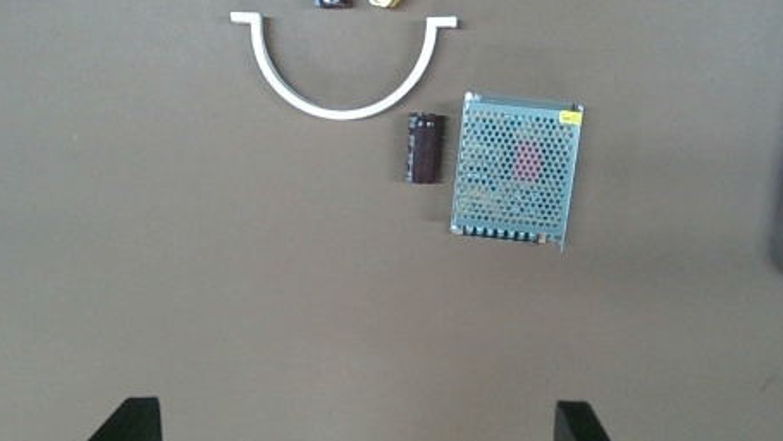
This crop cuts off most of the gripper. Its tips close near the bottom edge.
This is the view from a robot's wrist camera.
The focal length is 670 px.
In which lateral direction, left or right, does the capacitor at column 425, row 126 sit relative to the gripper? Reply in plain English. With respect to the fingers, the capacitor at column 425, row 126 is located on the right.
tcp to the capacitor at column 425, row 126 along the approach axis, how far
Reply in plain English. The axial distance from the jaws to the capacitor at column 425, row 126 is 17.0 inches.
